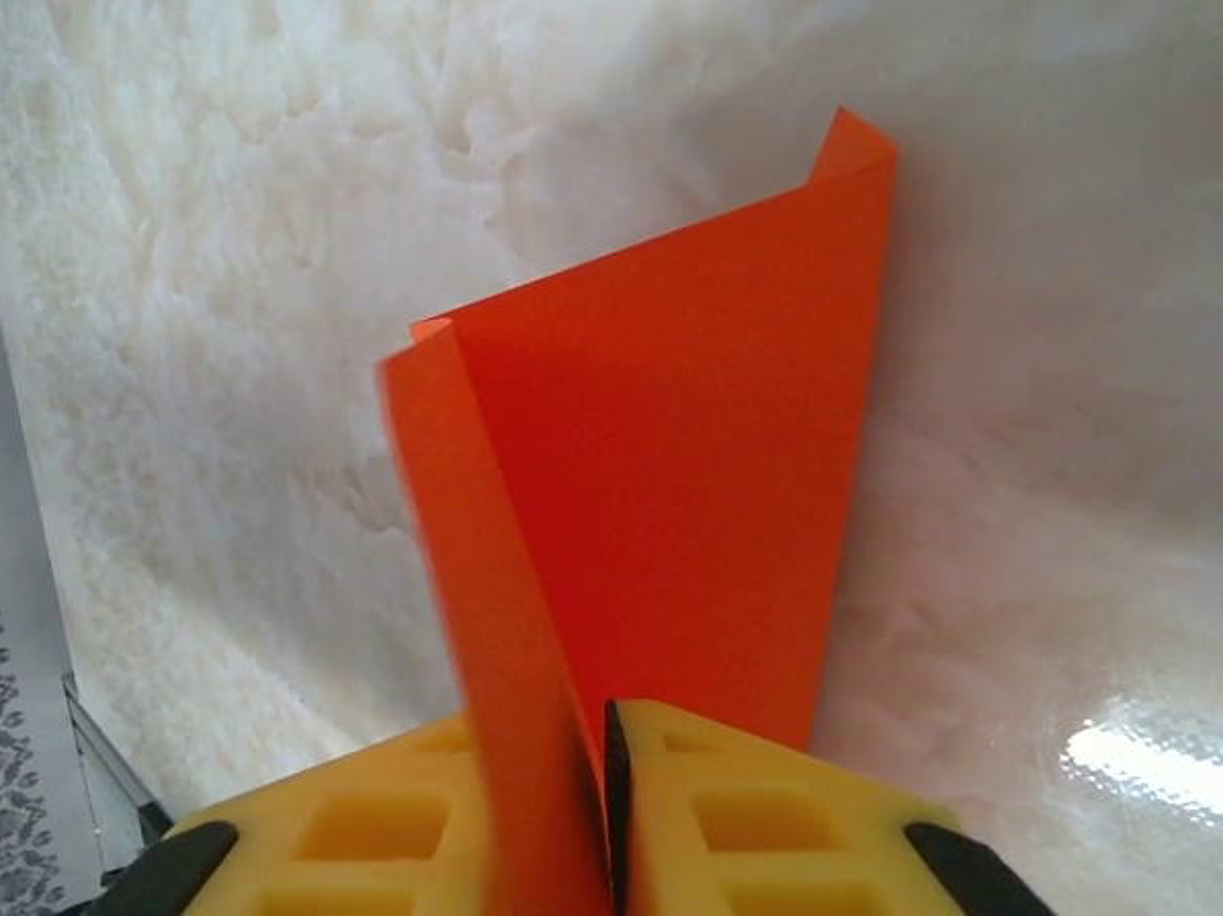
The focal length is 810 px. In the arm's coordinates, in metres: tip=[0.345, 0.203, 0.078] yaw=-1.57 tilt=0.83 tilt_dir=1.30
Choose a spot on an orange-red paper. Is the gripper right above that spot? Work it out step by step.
Orange-red paper: at (629, 429)
Going straight down, the gripper lands at: (838, 579)
Offset right in the picture: about -0.027 m
Offset up in the picture: about 0.026 m
Picture right, in the arm's axes = (cos(yaw), sin(yaw)) = (cos(-1.57), sin(-1.57)) = (0.001, -1.000)
Picture up, in the arm's axes = (-sin(yaw), cos(yaw)) = (1.000, 0.001)
Move = offset right * picture right + offset up * picture up = -0.027 * (0.001, -1.000) + 0.026 * (1.000, 0.001) = (0.026, 0.027) m
Goal = tip + move = (0.345, 0.203) + (0.026, 0.027) = (0.371, 0.230) m
Distance to move = sqrt(0.026^2 + 0.027^2) = 0.037 m
Lined up (within 0.02 m)? 0.037 >= 0.02, so no
